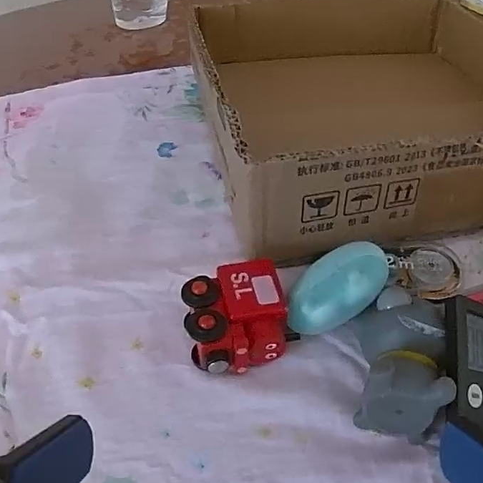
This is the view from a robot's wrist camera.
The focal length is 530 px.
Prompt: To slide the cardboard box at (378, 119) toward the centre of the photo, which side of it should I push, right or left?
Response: Right.

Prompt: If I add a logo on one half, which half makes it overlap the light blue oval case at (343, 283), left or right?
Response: Right.

